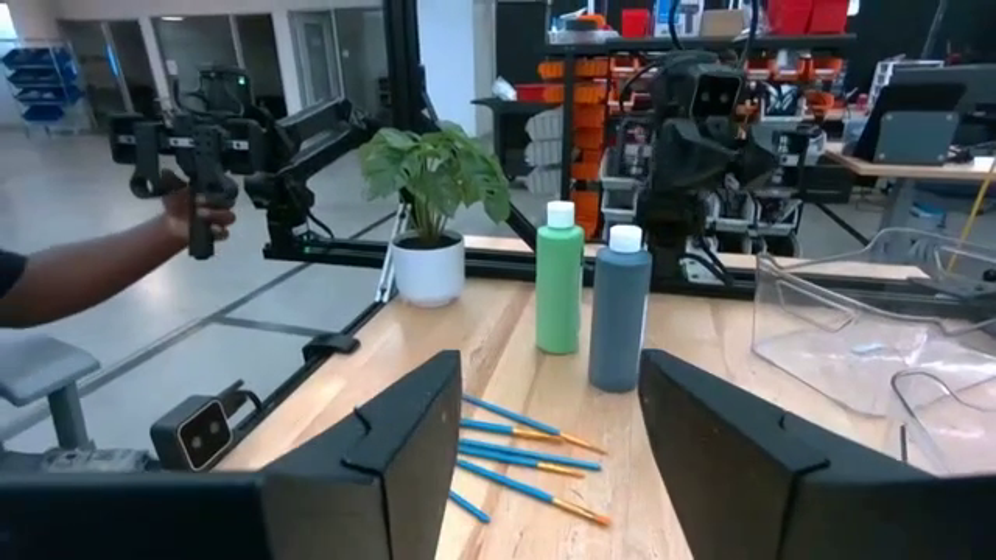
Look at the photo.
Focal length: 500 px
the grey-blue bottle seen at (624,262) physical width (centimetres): 5
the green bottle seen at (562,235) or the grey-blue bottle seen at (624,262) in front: grey-blue bottle
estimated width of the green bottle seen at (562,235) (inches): 2
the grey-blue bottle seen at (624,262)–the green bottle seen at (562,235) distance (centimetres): 9
